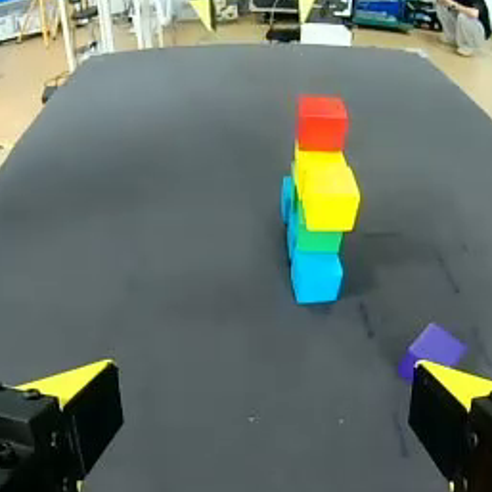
Does the red cube located at column 320, row 113 measure less than 1 cm in width? Return a boolean. False
left or right: which way does the small matte blue cube located at column 316, row 272 go to reach the purple cube located at column 435, row 345? Right
Measured against the purple cube located at column 435, row 345, does the red cube located at column 320, row 113 sit left or right in the frame? Left
Does the small matte blue cube located at column 316, row 272 have a width above 2 cm? Return a boolean. True
As seen in the frame, should the red cube located at column 320, row 113 be carried up or down to reach the purple cube located at column 435, row 345? Down
To reach the red cube located at column 320, row 113, which vertical direction in the picture must the small matte blue cube located at column 316, row 272 travel? Up
